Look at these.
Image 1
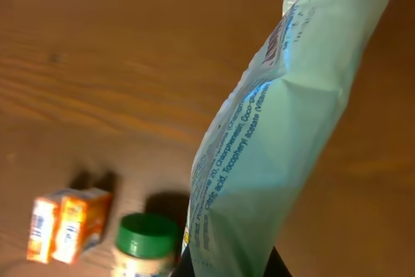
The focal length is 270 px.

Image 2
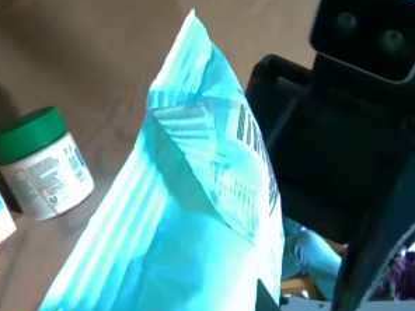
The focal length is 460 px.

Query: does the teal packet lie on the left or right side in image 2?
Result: left
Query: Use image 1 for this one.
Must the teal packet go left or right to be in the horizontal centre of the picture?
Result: left
